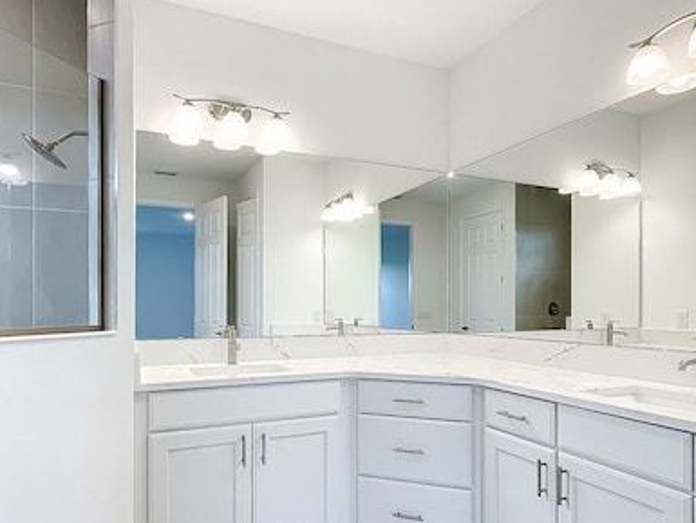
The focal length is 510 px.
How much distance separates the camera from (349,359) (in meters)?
2.70

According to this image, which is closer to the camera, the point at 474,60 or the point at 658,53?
the point at 658,53

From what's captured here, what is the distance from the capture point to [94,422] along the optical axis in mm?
1573

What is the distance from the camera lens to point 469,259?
9.62 ft

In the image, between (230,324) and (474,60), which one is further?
(474,60)

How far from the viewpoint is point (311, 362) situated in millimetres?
2565

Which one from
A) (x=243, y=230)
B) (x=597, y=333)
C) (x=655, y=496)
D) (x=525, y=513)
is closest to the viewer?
(x=655, y=496)

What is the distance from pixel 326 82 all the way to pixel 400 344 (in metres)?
1.53

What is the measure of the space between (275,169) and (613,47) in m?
1.64

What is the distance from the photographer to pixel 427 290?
3022 mm

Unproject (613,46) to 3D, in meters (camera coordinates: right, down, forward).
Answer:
(1.12, -0.89, 2.21)

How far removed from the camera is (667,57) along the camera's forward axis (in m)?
1.98

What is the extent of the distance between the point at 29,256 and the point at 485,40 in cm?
250

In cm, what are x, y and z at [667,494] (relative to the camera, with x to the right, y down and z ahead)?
(84, 62, 129)

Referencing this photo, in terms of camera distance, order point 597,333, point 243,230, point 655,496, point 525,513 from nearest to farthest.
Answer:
point 655,496 < point 525,513 < point 597,333 < point 243,230

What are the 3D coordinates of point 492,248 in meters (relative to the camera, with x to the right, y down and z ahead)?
(0.80, -0.06, 2.82)

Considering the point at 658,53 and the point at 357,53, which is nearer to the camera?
the point at 658,53

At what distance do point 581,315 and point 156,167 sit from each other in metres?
2.11

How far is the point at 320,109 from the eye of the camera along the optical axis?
287cm

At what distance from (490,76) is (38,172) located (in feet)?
7.51

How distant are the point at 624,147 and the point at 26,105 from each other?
2.34 metres

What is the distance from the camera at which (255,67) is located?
2.73m

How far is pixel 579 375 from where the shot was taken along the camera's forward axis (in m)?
2.15
